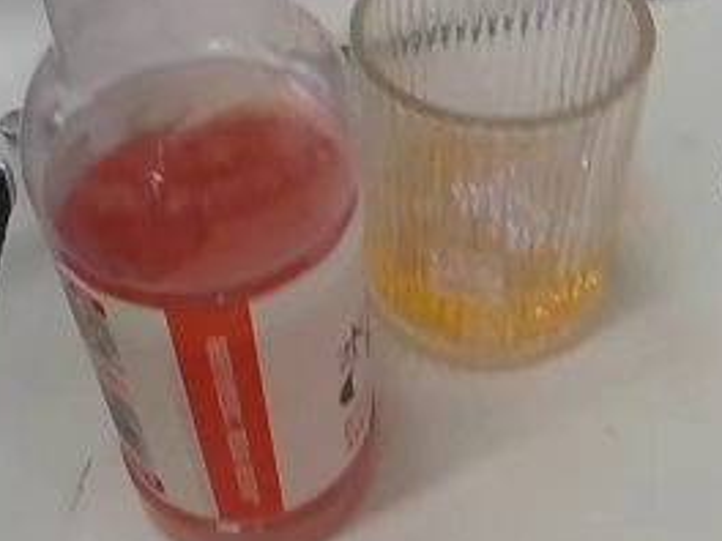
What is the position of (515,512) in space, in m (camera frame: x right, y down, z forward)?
(0.036, 0.057, 0.271)

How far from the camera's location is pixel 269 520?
247 millimetres

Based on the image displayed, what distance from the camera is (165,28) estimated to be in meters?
0.152

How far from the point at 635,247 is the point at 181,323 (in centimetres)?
17.3

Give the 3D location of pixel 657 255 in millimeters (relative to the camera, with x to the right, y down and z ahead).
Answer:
(84, -5, 317)

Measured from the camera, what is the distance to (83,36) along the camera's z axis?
154 mm

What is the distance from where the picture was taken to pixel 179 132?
6.54 inches

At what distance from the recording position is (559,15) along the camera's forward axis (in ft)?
0.878

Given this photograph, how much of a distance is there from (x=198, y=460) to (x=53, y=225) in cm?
6.7

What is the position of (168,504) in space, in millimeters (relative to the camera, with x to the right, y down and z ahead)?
(-43, 51, 245)

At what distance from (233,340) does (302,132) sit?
0.132 ft

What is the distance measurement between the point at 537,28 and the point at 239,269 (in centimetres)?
12.8

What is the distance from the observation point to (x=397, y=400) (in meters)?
0.290

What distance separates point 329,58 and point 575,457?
0.140 meters

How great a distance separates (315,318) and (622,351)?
126 mm

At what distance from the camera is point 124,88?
16.1cm

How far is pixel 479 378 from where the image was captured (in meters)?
0.293

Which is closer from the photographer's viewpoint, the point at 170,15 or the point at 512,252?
the point at 170,15

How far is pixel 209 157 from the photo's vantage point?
0.169 meters
